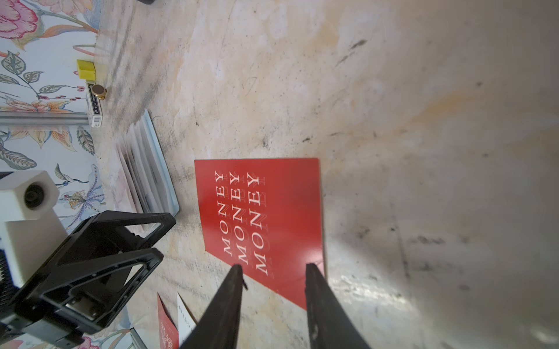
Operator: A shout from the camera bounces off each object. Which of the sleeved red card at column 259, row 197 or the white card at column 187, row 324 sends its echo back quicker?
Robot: The sleeved red card
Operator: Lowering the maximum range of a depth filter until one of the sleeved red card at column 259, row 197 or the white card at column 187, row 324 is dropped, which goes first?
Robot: The white card
